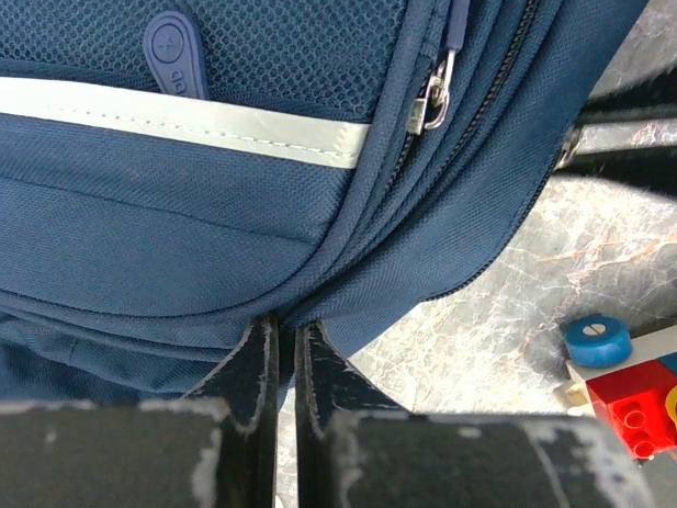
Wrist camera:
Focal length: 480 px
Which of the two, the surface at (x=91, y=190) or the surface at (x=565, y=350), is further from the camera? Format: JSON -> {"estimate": "surface at (x=565, y=350)"}
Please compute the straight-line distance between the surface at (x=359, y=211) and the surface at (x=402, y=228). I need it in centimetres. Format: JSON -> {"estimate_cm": 1.5}
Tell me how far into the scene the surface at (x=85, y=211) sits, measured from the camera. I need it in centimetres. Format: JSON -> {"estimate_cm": 12.9}
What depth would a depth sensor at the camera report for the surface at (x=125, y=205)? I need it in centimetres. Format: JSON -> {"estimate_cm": 12.7}
